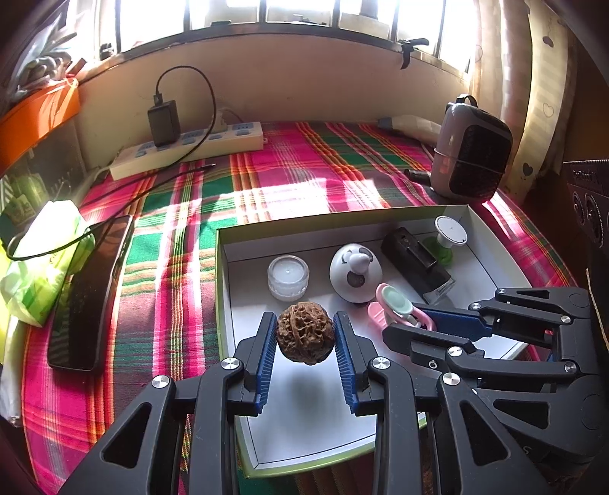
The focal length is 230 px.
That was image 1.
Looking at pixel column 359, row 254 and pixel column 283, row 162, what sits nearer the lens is pixel column 359, row 254.
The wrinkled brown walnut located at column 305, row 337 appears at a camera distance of 10.2 centimetres.
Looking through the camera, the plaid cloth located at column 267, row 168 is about 27.4 centimetres away.
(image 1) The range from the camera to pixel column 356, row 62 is 34.2 centimetres.
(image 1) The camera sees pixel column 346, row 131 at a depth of 40.7 centimetres.
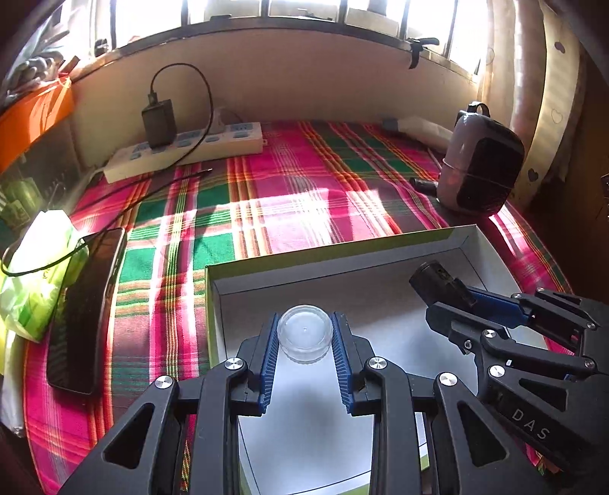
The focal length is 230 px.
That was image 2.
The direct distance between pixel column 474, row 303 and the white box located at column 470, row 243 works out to 11.0 centimetres.
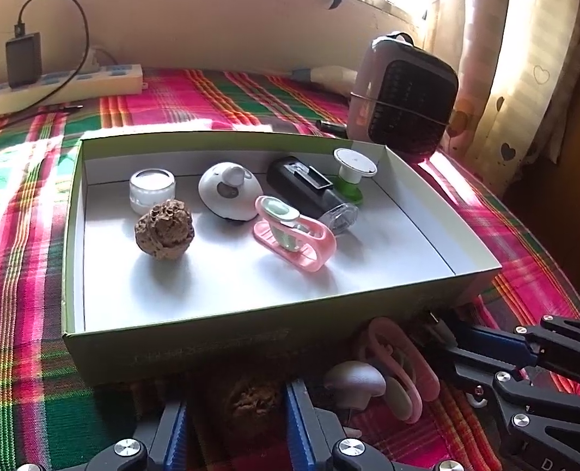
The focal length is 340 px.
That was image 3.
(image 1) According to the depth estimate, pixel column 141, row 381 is 11.0 centimetres from the camera.
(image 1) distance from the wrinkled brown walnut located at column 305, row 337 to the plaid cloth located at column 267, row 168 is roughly 23.2 centimetres
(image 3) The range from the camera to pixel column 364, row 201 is 26.4 centimetres.
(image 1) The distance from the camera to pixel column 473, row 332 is 10.5 centimetres.
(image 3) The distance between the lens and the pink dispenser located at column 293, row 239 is 17.8 centimetres.
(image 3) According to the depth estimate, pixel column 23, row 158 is 20.6 centimetres from the camera.
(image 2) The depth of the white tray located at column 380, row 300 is 16.9 centimetres.
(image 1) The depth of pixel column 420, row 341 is 10.7 centimetres.
